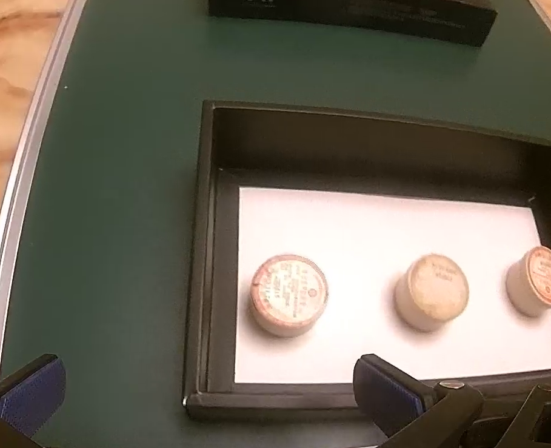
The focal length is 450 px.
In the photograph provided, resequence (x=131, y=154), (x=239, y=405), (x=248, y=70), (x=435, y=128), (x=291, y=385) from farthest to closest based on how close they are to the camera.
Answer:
(x=248, y=70)
(x=131, y=154)
(x=435, y=128)
(x=291, y=385)
(x=239, y=405)

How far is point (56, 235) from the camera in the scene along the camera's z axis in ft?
0.829

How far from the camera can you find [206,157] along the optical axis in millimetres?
222

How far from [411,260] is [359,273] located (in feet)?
0.120

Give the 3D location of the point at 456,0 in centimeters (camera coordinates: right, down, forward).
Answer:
(17.3, -20.6, 36.0)

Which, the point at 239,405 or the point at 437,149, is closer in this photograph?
the point at 239,405

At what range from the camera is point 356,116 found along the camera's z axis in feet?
0.824

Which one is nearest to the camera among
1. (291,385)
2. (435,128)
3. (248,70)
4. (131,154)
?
(291,385)

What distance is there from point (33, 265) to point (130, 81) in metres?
0.161

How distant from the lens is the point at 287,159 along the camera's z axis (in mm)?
280

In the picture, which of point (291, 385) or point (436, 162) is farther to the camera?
point (436, 162)

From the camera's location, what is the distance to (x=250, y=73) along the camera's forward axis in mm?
339

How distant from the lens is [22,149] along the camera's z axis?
0.279 metres

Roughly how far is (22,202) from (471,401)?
0.273 meters

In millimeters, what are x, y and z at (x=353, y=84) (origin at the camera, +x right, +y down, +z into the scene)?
(64, -111, 347)

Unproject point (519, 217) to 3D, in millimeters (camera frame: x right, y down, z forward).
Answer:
(183, -7, 303)

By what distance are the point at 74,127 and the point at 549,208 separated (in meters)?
0.357

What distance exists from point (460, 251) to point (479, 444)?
0.695 ft

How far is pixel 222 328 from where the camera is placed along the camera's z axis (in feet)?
0.778

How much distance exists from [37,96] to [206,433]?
10.61 inches

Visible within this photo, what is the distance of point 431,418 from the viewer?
0.274 ft

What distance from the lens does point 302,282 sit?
0.754 ft

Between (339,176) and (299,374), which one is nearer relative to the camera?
(299,374)
